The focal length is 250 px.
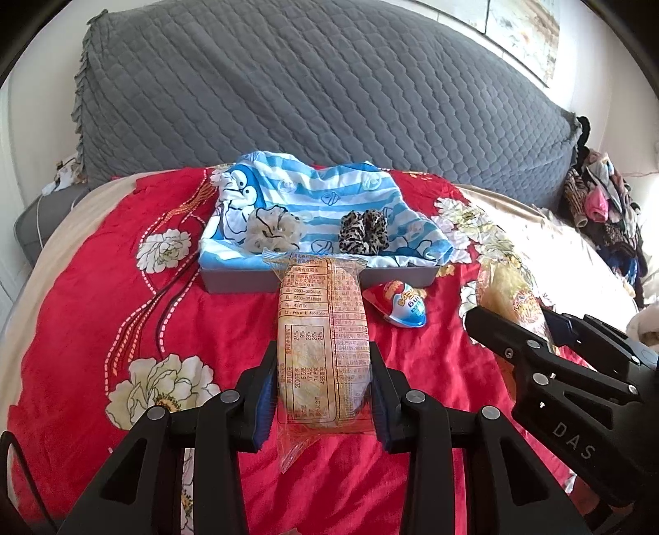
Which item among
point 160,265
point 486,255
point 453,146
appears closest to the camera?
point 160,265

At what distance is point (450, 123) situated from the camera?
633mm

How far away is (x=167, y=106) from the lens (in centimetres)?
44.7

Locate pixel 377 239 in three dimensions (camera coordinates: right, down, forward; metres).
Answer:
(0.073, -0.061, 0.354)

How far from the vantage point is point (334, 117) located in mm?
582

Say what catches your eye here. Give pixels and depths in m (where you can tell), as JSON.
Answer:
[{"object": "grey tray", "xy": [247, 282], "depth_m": 0.288}, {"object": "red floral cover", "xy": [206, 321], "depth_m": 0.264}, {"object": "clear-wrapped rice cracker pack", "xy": [319, 329]}, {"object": "leopard scrunchie", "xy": [365, 237], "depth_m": 0.365}, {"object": "blue striped cartoon cloth", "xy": [330, 194], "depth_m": 0.433}, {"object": "pale scrunchie", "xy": [274, 231]}]

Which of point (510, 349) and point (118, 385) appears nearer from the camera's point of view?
point (510, 349)

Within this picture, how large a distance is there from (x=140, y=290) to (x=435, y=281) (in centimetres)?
39.7

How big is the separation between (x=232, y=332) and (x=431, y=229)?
28.5 cm

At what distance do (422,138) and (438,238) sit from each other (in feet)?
1.783

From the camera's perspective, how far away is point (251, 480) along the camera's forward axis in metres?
0.155

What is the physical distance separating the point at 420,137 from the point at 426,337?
66.0 cm

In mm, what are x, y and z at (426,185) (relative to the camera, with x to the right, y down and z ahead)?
(247, -237, 558)

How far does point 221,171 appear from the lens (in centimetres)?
51.2

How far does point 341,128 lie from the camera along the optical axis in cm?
60.5

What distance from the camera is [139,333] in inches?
8.87

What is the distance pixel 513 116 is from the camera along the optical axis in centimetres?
62.3

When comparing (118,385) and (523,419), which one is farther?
(118,385)
